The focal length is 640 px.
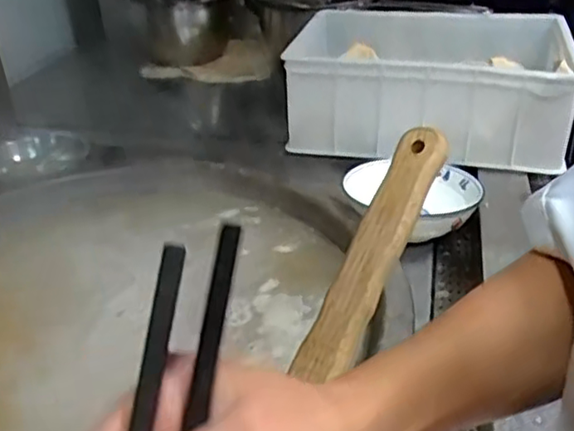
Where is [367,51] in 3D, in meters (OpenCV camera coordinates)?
(0.154, -0.311, 1.232)

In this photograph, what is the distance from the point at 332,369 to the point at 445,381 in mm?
159

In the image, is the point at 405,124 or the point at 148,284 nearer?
the point at 148,284

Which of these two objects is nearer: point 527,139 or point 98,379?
point 98,379

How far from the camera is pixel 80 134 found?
109.8 cm

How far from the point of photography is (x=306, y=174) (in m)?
1.06

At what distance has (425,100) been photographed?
3.283 ft

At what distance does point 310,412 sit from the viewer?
218 mm

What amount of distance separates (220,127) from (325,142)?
305mm

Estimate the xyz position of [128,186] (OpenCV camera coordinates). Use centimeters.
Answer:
(-25.1, -4.6, 102.6)

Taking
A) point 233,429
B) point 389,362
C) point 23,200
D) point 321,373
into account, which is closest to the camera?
point 233,429

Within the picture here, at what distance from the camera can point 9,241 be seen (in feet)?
3.04

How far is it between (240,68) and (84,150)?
490 mm

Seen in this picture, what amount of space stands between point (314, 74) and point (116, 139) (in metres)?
0.39

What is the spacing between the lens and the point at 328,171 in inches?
41.59

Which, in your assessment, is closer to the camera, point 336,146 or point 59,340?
point 59,340

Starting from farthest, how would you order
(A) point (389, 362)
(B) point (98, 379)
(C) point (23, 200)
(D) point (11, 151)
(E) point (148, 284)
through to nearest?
(D) point (11, 151) > (C) point (23, 200) > (E) point (148, 284) > (B) point (98, 379) > (A) point (389, 362)

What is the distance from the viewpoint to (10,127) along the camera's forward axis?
3.958 ft

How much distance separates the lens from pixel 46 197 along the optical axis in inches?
40.04

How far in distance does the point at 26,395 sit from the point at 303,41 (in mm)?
784

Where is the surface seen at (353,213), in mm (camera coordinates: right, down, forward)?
(99, -4, 948)

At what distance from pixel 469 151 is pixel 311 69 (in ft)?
0.93

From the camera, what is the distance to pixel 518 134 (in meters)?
1.00
